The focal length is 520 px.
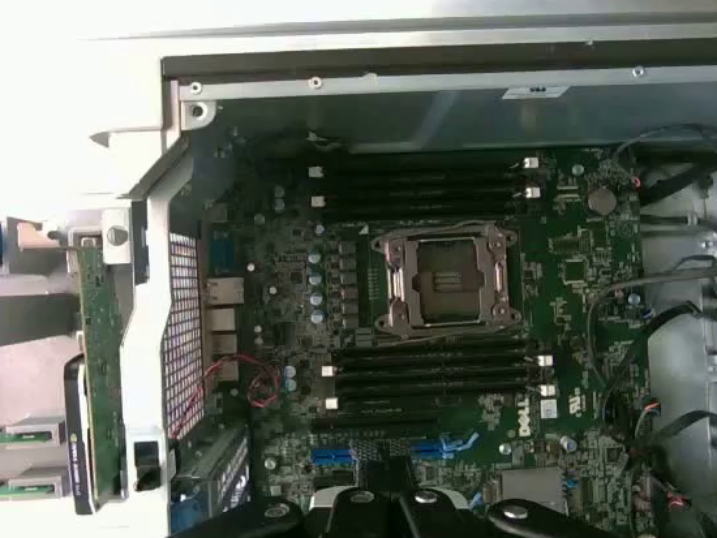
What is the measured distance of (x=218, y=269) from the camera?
34.6 cm

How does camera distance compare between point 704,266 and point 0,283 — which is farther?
point 0,283

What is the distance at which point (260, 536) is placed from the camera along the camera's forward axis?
9.1cm

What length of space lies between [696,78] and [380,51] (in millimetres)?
143

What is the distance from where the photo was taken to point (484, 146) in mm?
356

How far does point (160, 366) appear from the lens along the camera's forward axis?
0.209 metres

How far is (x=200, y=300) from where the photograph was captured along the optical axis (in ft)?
1.061

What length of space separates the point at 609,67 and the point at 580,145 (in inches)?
6.03

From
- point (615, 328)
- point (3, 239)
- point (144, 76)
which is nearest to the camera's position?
point (144, 76)

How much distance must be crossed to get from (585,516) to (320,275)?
0.254 metres

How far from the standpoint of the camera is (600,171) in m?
0.368

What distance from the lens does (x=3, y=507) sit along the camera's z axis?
0.368 meters

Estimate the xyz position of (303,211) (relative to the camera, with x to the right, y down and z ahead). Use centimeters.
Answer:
(-3.9, -4.0, 36.0)

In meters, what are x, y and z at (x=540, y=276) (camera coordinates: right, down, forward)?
(0.129, 0.006, 0.364)

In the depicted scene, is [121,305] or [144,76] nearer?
[144,76]

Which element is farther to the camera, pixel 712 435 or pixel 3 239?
pixel 712 435

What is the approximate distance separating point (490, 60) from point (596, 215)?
18.9 centimetres

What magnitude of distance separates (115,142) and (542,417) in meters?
0.317

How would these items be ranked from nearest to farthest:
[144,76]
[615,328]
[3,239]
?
1. [144,76]
2. [3,239]
3. [615,328]

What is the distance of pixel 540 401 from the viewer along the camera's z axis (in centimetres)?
36.2

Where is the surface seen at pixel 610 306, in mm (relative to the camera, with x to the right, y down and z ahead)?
(179, 27, 362)

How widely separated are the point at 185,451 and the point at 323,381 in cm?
10.6

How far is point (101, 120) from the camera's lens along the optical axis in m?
0.212
